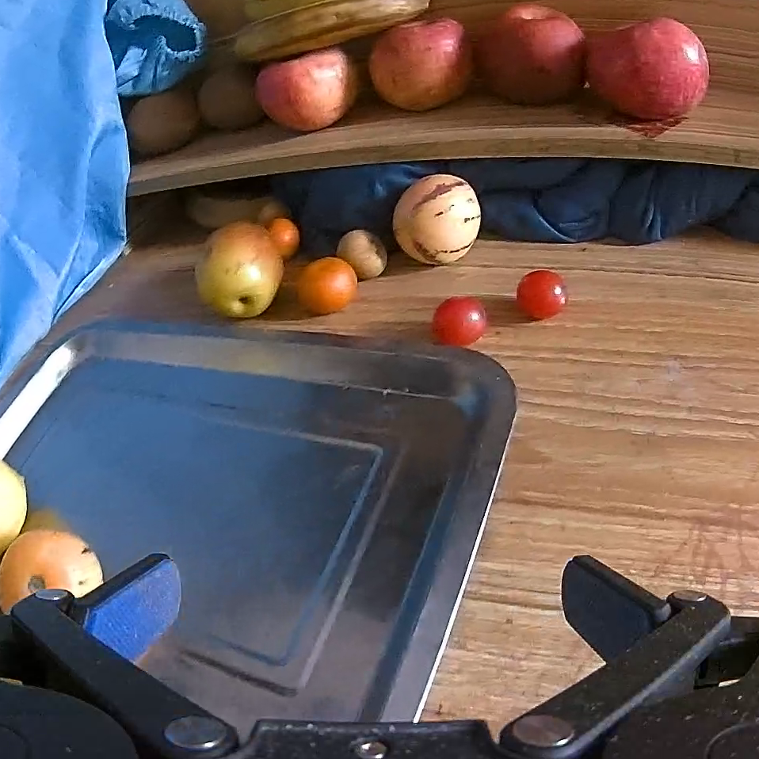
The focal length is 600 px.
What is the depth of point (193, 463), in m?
0.269
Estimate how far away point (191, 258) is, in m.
0.411
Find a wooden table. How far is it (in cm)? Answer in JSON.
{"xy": [721, 428], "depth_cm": 20.9}
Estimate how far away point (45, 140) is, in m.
0.352
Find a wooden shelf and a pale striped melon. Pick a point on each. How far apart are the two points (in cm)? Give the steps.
Wooden shelf: pixel (523, 139), depth: about 27.9 cm
Pale striped melon: pixel (437, 219), depth: about 29.5 cm
Gap across the image: about 6.2 cm
Depth gap = 29.5 - 27.9 = 1.6 cm
Straight-line distance = sqrt(gap across the image^2 + depth gap^2) = sqrt(6.2^2 + 1.6^2) = 6.4 cm
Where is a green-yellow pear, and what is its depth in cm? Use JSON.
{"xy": [242, 273], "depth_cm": 30.6}
